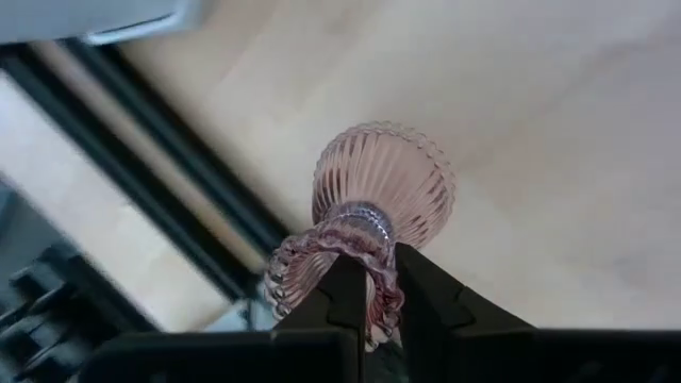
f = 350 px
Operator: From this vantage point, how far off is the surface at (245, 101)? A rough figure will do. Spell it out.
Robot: Two hundred twenty-four millimetres
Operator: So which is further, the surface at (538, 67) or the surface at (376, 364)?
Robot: The surface at (376, 364)
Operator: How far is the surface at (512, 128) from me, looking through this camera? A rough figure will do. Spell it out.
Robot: One hundred eighty-eight millimetres
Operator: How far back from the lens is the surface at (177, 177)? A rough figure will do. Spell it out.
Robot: Two hundred sixty-one millimetres
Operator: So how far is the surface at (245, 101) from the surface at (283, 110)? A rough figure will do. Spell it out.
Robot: Twenty-seven millimetres
